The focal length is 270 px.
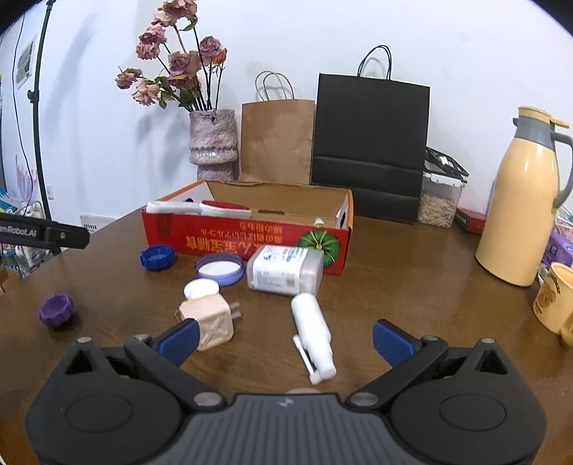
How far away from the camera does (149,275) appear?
1.136 feet

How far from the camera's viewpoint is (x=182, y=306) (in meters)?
0.232

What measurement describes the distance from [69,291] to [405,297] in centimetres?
47.8

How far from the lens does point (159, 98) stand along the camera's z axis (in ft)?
1.748

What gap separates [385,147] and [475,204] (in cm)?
33.6

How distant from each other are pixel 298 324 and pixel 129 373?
19.1cm

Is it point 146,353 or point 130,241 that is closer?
point 146,353

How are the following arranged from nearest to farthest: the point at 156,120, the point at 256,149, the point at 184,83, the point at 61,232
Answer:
1. the point at 61,232
2. the point at 184,83
3. the point at 256,149
4. the point at 156,120

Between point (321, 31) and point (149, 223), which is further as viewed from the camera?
point (321, 31)

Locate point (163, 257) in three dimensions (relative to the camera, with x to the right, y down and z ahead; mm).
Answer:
(-182, -2, 362)

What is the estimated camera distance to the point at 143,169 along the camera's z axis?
843 mm

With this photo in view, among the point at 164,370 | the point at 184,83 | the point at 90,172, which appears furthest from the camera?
the point at 90,172

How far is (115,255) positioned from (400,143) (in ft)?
1.987

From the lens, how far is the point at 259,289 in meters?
0.318

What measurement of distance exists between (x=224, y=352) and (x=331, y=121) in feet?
1.678

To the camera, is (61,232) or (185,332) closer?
(185,332)

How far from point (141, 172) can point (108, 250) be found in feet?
1.901

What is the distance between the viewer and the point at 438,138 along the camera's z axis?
558 millimetres

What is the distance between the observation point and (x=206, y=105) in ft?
1.977

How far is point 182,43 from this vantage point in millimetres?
580

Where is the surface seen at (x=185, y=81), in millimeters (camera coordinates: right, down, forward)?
(-235, -408, 481)

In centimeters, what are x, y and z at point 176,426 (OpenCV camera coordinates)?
(-2.3, 3.5, 4.4)

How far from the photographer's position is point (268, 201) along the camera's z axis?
570mm
